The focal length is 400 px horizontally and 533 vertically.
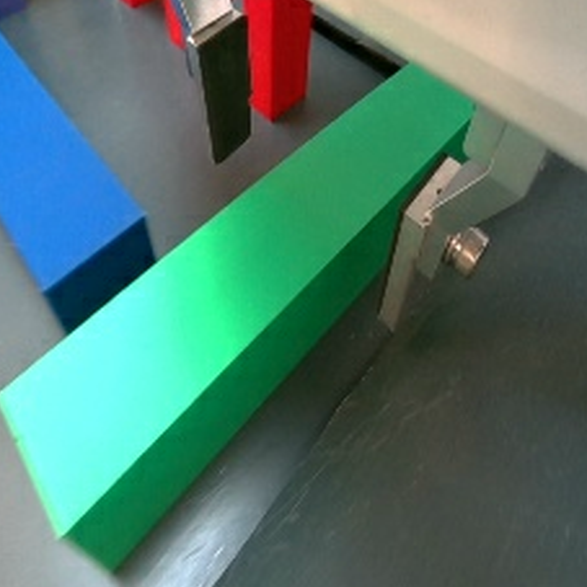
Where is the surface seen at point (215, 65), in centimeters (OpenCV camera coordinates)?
(-2.9, -6.5, 15.2)

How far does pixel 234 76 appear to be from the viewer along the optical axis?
16.0 cm

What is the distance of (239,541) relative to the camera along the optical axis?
127 mm

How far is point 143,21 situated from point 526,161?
26.4cm

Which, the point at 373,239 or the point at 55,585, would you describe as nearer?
the point at 55,585

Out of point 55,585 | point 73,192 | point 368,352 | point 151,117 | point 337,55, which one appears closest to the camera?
point 55,585

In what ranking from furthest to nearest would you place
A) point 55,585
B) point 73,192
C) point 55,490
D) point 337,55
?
point 337,55, point 73,192, point 55,585, point 55,490

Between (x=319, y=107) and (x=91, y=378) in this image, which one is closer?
(x=91, y=378)

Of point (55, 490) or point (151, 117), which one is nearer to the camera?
point (55, 490)

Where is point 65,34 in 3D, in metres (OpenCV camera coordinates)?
(-0.148, -0.126, 0.256)

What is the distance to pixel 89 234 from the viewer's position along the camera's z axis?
0.434 feet

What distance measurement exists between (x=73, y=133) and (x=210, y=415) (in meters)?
0.103

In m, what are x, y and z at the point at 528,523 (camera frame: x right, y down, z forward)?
(0.046, 0.034, 0.080)

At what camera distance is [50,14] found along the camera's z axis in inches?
10.52

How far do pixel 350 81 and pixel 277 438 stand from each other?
6.91 inches

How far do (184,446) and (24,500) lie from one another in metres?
0.060

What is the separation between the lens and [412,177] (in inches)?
6.06

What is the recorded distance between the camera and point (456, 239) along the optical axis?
0.370 ft

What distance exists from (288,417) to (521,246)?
99mm

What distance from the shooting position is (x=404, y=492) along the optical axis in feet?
0.330

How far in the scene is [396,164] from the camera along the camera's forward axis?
15.8 cm

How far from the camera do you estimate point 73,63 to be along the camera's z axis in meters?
0.242

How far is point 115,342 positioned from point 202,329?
0.083 ft
